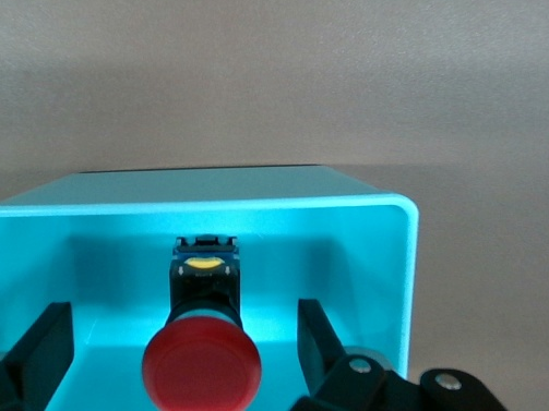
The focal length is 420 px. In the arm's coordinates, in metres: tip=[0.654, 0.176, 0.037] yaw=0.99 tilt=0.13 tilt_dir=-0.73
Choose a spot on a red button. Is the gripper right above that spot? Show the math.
Red button: pixel (201, 369)
Where the gripper would land: (186, 313)
Offset right in the image ≈ 0.007 m
Offset up in the image ≈ 0.004 m
Image right, in the arm's axes = (cos(yaw), sin(yaw)) = (cos(0.99), sin(0.99)) = (0.549, 0.836)
Image up, in the arm's axes = (-sin(yaw), cos(yaw)) = (-0.836, 0.549)
Move = offset right × image right + offset up × image up = 0.007 × (0.549, 0.836) + 0.004 × (-0.836, 0.549) = (0.000, 0.008) m
Target = tip + move = (0.654, 0.176) + (0.000, 0.008) = (0.654, 0.184) m
Distance to move = √(0.000² + 0.008²) = 0.008 m
Lined up (within 0.02 m)? 0.008 < 0.02, so yes
